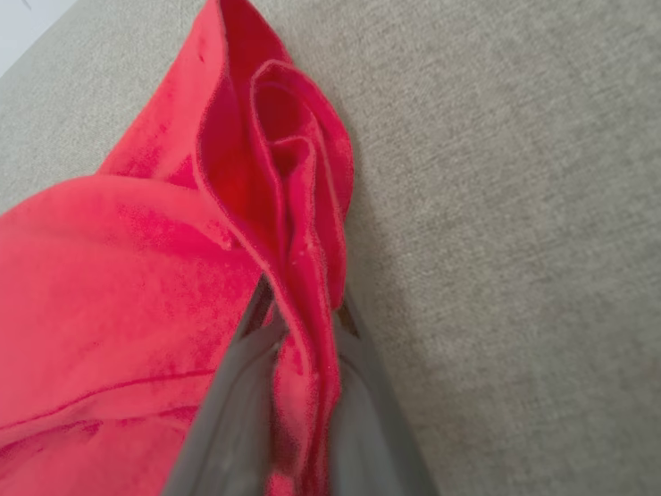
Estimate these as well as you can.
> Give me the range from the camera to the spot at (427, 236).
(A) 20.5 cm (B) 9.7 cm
B
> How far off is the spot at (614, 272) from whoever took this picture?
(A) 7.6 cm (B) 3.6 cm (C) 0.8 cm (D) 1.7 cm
A
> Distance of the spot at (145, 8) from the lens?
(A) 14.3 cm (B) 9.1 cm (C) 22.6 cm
C
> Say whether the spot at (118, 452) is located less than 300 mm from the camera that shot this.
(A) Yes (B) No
A
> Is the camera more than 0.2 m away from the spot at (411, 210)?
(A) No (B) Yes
A
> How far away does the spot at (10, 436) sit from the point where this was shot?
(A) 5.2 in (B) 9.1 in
A
